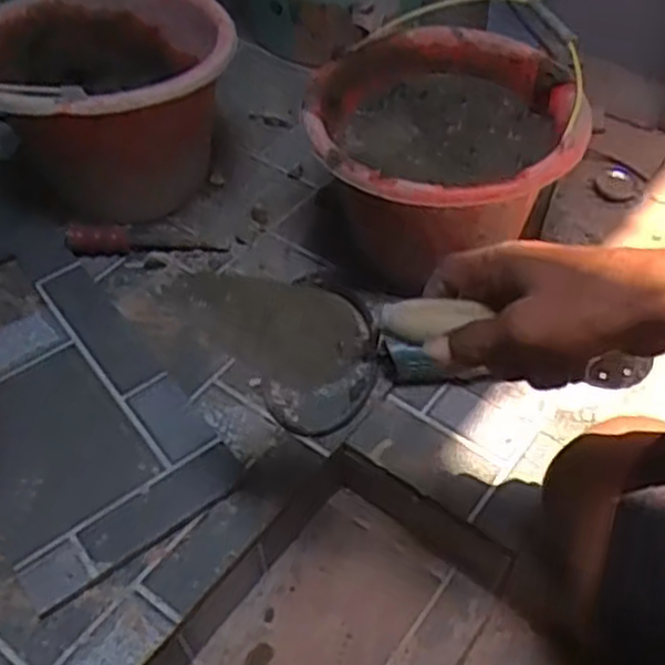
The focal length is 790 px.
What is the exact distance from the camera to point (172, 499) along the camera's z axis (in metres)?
0.725

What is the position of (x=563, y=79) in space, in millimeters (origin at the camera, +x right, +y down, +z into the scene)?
(244, -267, 819)

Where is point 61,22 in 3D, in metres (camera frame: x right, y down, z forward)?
(-0.326, -0.374, 0.979)

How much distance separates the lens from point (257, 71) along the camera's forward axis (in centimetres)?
112.9

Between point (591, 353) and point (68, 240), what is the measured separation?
68.0 centimetres

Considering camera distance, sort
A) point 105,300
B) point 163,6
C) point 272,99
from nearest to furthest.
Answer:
1. point 105,300
2. point 163,6
3. point 272,99

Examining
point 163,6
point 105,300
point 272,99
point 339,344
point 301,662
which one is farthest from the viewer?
point 272,99

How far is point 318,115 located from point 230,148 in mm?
255

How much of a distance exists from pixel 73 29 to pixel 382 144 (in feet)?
1.390

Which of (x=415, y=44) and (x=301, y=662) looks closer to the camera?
(x=301, y=662)

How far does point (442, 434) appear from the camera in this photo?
2.509ft

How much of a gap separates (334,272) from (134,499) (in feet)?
1.146

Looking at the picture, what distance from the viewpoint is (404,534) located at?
2.510 ft

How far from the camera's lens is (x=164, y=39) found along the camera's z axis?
1021mm

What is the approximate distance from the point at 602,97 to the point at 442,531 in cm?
64.4

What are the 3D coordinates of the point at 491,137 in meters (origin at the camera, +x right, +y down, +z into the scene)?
(0.167, -0.203, 0.816)

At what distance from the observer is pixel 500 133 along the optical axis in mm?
835

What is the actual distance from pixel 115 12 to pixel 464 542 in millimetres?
766

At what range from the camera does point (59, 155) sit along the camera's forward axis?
90.6 cm

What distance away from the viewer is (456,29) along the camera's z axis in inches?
35.06

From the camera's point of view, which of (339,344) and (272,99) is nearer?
(339,344)

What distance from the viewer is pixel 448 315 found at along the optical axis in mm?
463

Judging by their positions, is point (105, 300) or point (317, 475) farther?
point (105, 300)
